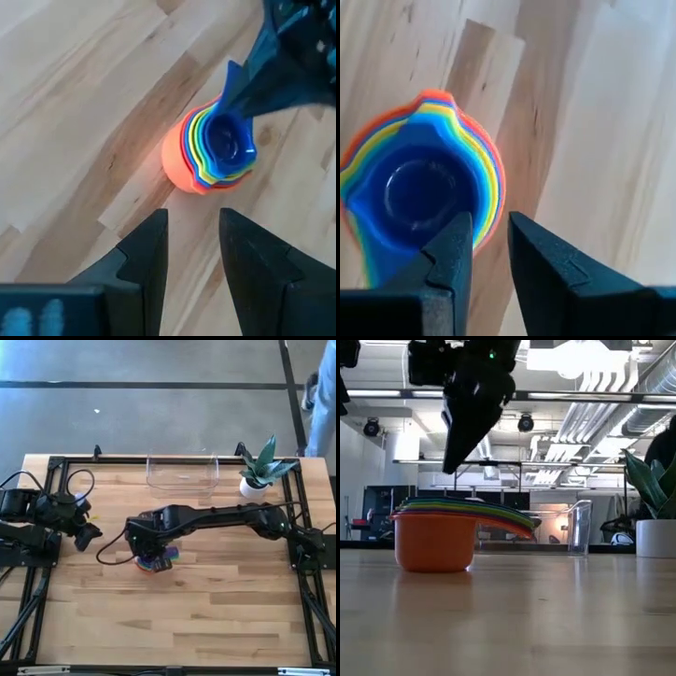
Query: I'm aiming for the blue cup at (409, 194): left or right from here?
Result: I'd say left.
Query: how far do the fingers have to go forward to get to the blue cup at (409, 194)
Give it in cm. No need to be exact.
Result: Something like 4cm.
